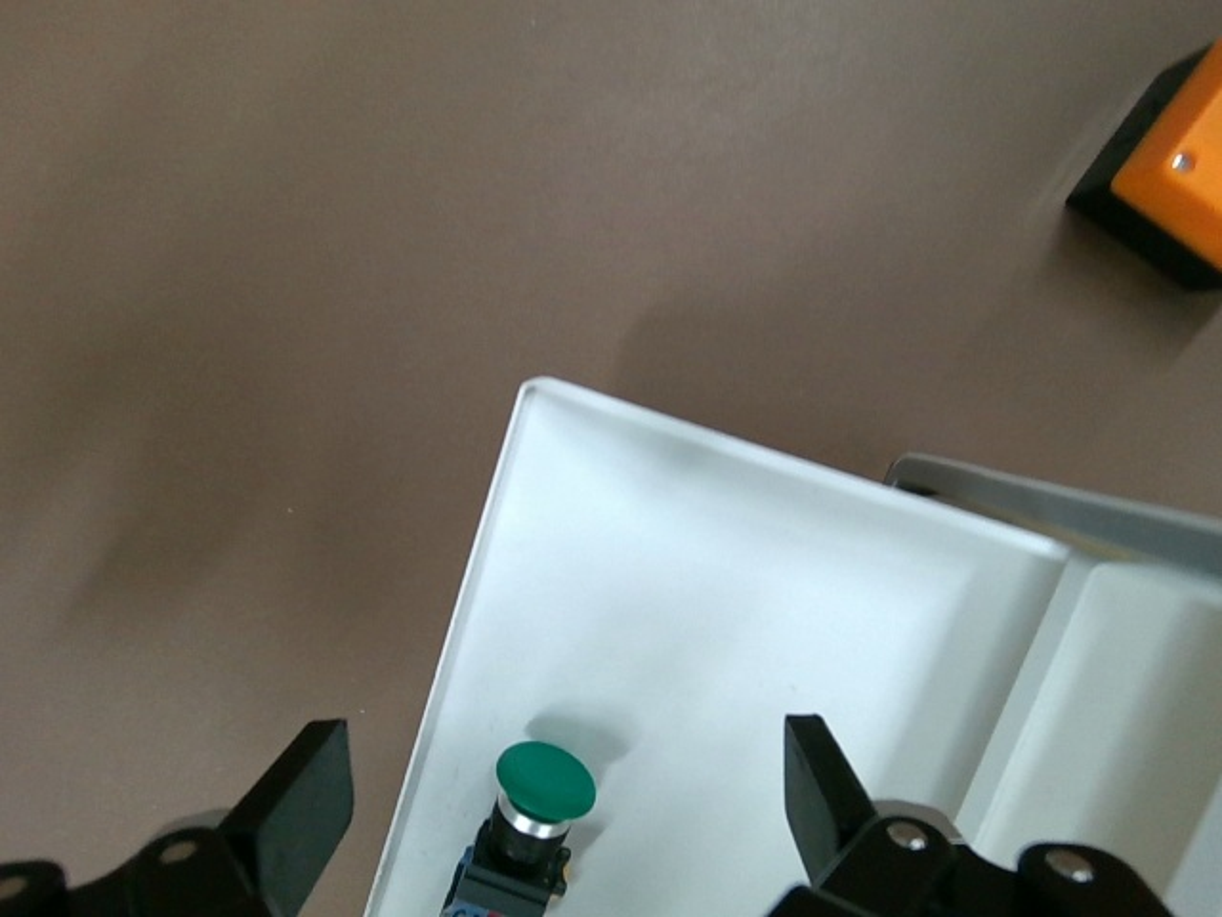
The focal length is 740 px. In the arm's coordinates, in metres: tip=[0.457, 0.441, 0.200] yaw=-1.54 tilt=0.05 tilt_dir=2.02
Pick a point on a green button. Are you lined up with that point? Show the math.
Green button: pixel (545, 782)
Going straight down, the gripper lands at: (599, 575)
Offset right in the image ≈ -0.019 m
Offset up in the image ≈ -0.070 m
Image right, in the arm's axes = (cos(yaw), sin(yaw)) = (cos(-1.54), sin(-1.54)) = (0.031, -1.000)
Image up, in the arm's axes = (-sin(yaw), cos(yaw)) = (1.000, 0.031)
Move = offset right * image right + offset up * image up = -0.019 * (0.031, -1.000) + (-0.070) * (1.000, 0.031) = (-0.071, 0.017) m
New position = tip + move = (0.457, 0.441) + (-0.071, 0.017) = (0.386, 0.458) m
Length of the move = sqrt((-0.071)^2 + 0.017^2) = 0.073 m
Lined up (within 0.02 m)? 0.073 >= 0.02, so no
